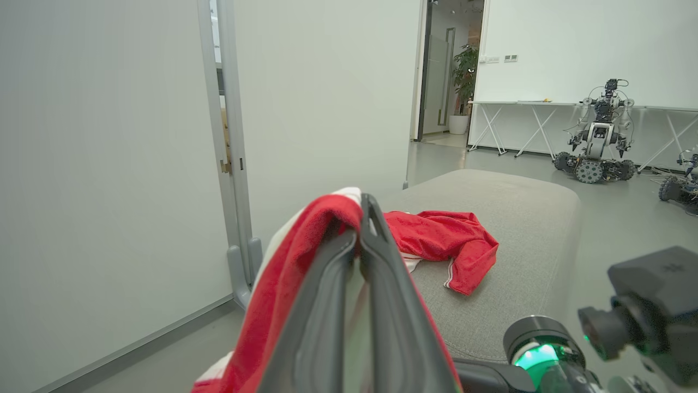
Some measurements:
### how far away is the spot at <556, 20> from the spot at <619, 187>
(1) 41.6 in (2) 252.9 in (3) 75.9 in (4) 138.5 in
3

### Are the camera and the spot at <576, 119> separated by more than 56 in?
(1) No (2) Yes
2

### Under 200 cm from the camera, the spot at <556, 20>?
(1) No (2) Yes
1

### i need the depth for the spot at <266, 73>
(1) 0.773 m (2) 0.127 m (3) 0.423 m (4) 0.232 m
1

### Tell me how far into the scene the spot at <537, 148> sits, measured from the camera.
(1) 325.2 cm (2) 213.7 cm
1

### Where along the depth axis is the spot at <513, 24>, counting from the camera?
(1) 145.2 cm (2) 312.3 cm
2

